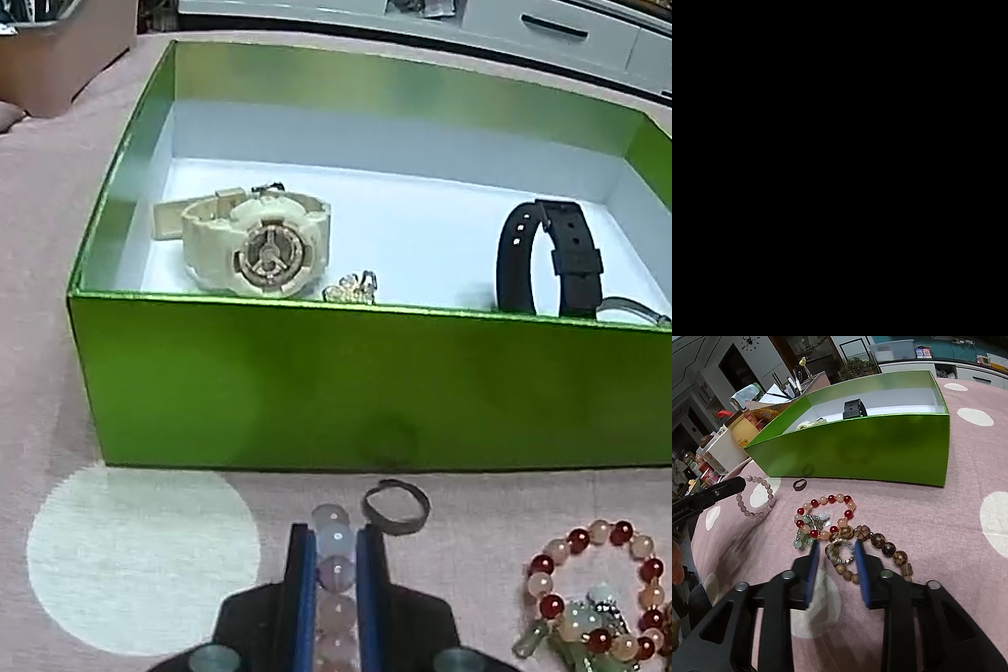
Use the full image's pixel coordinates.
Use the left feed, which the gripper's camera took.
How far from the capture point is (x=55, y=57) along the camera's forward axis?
34.1 cm

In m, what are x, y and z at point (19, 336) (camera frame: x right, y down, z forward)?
(-0.125, -0.001, 0.226)

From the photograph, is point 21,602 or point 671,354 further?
point 671,354

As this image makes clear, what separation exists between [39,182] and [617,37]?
1.998 meters

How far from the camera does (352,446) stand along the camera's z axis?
19.5cm

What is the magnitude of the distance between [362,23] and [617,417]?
1780mm

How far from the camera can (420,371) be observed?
0.171 metres

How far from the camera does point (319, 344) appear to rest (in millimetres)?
161

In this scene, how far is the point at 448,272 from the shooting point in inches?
11.55

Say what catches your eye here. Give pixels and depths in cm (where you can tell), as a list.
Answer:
- green box (435, 389): 17.7 cm
- cream watch (256, 241): 23.8 cm
- black band (547, 256)
- pale pink bead bracelet (335, 604)

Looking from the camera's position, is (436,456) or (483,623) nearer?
(483,623)

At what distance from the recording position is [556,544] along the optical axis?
18.9 cm

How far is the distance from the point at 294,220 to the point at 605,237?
207 mm

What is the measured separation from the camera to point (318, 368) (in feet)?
0.551

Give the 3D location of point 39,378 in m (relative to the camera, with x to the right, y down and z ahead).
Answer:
(-0.109, 0.014, 0.213)

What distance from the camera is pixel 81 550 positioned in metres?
0.169

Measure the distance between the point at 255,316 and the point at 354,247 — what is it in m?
0.150
